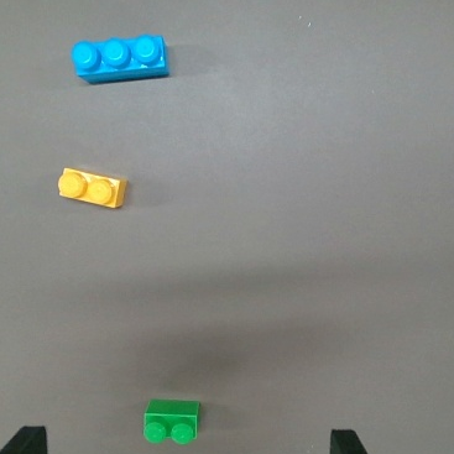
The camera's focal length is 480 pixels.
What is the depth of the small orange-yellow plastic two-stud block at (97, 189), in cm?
50.2
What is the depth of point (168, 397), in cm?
59.7
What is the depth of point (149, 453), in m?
0.611
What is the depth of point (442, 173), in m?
0.545
